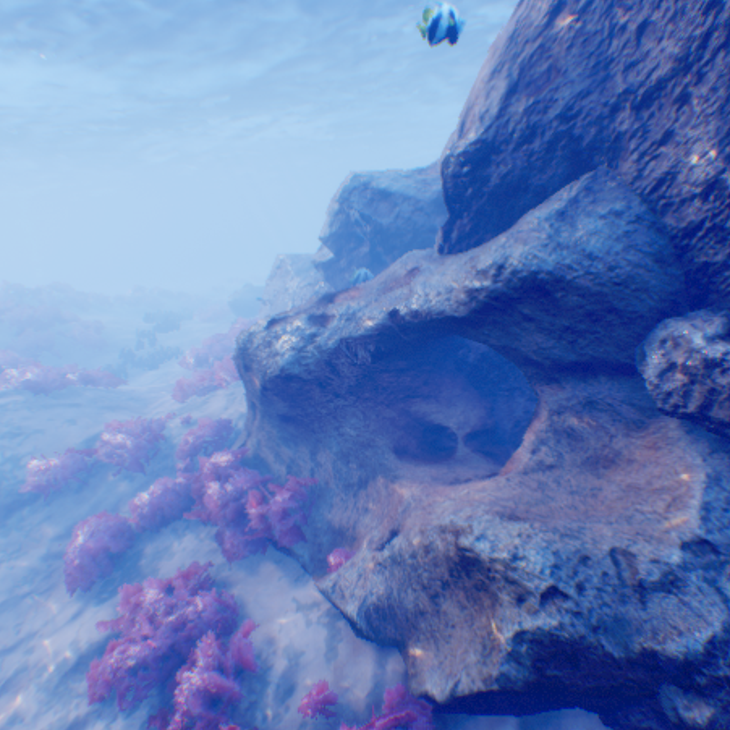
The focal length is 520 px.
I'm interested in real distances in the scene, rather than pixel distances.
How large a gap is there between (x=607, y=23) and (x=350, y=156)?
212ft

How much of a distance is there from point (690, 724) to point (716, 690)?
0.34 meters

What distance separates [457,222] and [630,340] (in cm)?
310

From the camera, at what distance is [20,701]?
22.7 feet

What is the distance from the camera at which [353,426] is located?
8.29 m

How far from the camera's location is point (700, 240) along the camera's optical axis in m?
5.10

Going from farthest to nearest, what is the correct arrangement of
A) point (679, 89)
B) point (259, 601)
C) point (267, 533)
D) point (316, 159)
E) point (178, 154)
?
point (316, 159) → point (178, 154) → point (267, 533) → point (259, 601) → point (679, 89)

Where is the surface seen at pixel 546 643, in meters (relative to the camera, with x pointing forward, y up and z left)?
(4.32, -2.38, -1.54)

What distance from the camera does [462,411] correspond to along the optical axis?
27.9ft

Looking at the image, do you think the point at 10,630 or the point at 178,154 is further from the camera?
the point at 178,154

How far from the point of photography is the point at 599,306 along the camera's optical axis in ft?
18.5

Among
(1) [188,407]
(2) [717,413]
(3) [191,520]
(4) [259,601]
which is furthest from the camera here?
(1) [188,407]

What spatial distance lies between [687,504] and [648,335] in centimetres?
179

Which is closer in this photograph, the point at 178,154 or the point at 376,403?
the point at 376,403

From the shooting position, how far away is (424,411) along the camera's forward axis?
27.8 ft

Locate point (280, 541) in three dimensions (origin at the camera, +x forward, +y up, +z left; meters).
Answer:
(7.66, -2.66, 1.26)

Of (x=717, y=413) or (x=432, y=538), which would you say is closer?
(x=717, y=413)

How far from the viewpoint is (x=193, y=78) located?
28.6 m

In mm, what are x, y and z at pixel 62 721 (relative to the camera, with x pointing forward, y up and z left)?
(6502, -4616, 3914)

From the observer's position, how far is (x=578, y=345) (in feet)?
19.8

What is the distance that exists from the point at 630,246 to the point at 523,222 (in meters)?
1.27

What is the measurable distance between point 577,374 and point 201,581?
6.12m

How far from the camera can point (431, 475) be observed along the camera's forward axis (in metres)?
7.37
